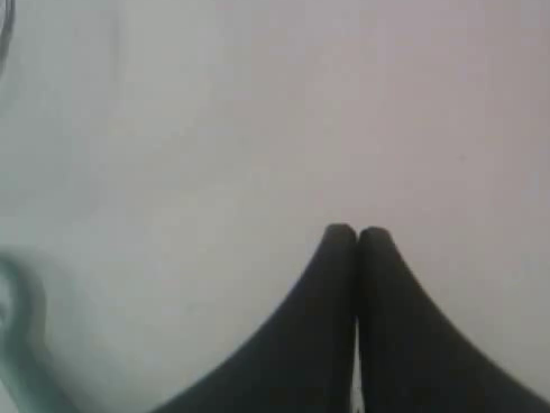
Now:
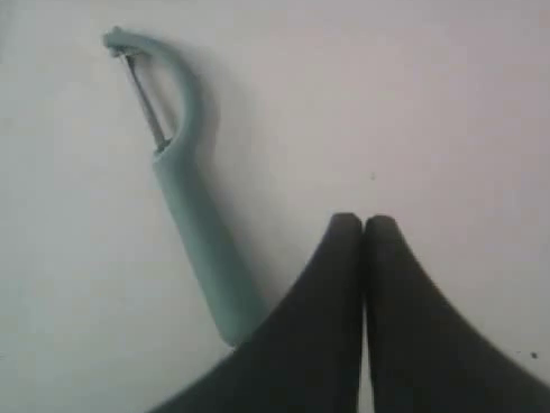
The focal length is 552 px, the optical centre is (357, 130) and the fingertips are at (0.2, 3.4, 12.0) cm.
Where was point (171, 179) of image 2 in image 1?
[4, 362]
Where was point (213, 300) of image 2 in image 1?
out of view
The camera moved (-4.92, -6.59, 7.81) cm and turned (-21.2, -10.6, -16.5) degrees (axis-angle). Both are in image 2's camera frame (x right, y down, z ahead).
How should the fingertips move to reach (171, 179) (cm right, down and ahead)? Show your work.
Match in image 1: (4, 362)
Lens distortion: small
Corrected for the turn = (4, 362) rotated by (21.2, 10.6, 16.5) degrees = (130, 58)
Parallax in y = 58 - 179 = -121 px
Pixels from centre = 58 - 130 = -72 px
Depth = (focal length * move down - pixels from centre * move ahead) / parallax = (552 * (-6.59) - (-72) * 7.81) / (-121) = (-3637.68 - (-562.32)) / (-121) = -3075.36 / (-121) = 25.4 cm
Right of the camera = (x - centre x) * depth / focal length = (171 - 357) * 25.4 / 552 = -8.6 cm
Down from the camera = (y - centre y) * depth / focal length = (179 - 130) * 25.4 / 552 = 2.3 cm
From the fingertips = (right, down, depth) - fingertips = (-8.6, 2.3, 25.4) - (0.2, 3.4, 12.0) = (-8.8, -1.1, 13.4) cm
Between the fingers? no
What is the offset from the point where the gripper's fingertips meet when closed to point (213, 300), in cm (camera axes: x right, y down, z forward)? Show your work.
Match in image 1: out of view, so can't triangulate
Estimated depth ≈ 25.3 cm
Right of the camera = (x - centre x) * depth / focal length = (213 - 357) * 25.3 / 552 = -6.6 cm
Down from the camera = (y - centre y) * depth / focal length = (300 - 130) * 25.3 / 552 = 7.8 cm
From the fingertips = (right, down, depth) - fingertips = (-6.6, 7.8, 25.3) - (0.2, 3.4, 12.0) = (-6.8, 4.4, 13.3) cm
Between the fingers? no
